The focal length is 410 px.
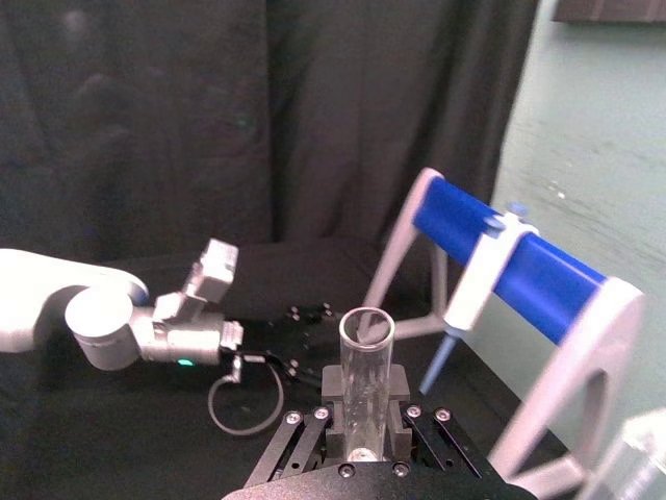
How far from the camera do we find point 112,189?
0.742 meters

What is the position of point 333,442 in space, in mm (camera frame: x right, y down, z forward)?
(0, 62, 133)

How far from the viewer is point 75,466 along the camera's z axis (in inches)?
16.98

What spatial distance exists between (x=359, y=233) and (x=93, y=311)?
2.103 ft

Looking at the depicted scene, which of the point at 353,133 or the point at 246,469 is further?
the point at 353,133

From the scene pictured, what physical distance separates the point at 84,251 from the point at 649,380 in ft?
3.387

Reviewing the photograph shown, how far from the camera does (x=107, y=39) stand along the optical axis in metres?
0.626

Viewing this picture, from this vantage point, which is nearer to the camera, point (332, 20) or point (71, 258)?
point (332, 20)

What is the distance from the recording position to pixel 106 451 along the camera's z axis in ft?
1.472

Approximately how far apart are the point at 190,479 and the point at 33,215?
57.7 centimetres

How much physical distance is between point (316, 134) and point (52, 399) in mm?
605

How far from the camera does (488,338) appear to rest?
3.355 ft

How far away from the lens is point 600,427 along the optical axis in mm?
402

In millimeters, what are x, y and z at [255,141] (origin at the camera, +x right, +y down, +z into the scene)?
(-143, -206, 767)

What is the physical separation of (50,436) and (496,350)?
0.904 metres

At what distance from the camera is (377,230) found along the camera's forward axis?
0.958 m

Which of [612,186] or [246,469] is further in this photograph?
[612,186]

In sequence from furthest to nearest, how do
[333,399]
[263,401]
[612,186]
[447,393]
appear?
[612,186], [447,393], [263,401], [333,399]

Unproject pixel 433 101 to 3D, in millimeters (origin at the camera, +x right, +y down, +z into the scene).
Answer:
(205, -302, 825)

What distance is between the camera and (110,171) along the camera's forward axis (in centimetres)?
72.5

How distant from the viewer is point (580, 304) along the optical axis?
0.339m

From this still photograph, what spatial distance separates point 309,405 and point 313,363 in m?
0.080

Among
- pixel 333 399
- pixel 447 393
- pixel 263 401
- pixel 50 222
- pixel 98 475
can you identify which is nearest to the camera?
pixel 333 399
